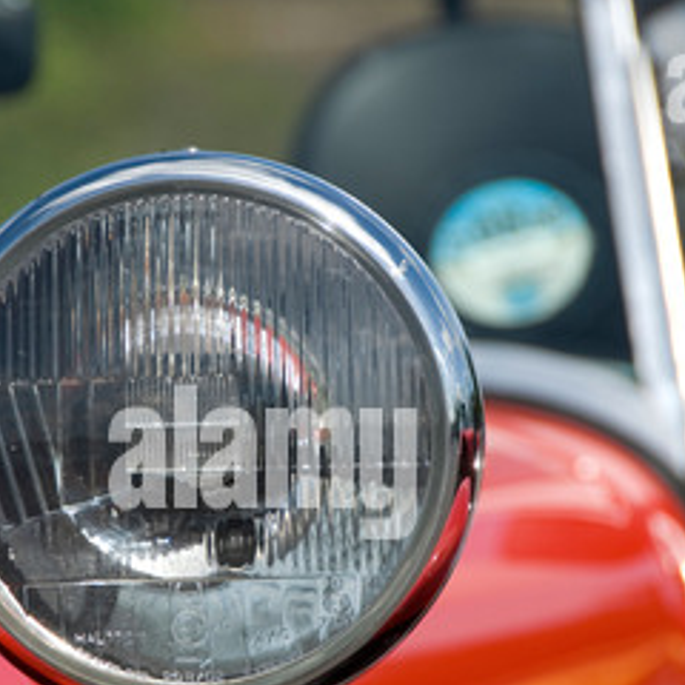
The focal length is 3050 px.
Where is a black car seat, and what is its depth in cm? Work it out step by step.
Position in the image: (475, 144)
Edges: (366, 49), (629, 349)
Size in the image = √((629 - 366)² + (349 - 49)²) = 399 px
Real size ≈ 22.7 cm
Distance = focal length × real size / size in the image = 3050 × 22.7 / 399 = 173.5 cm
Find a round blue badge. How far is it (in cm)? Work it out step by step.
Position in the image: (512, 252)
Edges: (435, 272), (595, 235)
Size in the image = √((595 - 435)² + (272 - 235)²) = 164 px
Real size ≈ 9.1 cm
Distance = focal length × real size / size in the image = 3050 × 9.1 / 164 = 169.2 cm
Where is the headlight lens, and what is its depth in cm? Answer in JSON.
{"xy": [195, 435], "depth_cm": 103.8}
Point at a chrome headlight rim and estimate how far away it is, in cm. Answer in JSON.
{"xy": [446, 443], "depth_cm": 102.9}
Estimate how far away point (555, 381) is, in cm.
157.8
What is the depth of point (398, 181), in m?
1.719
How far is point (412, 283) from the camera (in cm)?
103.3
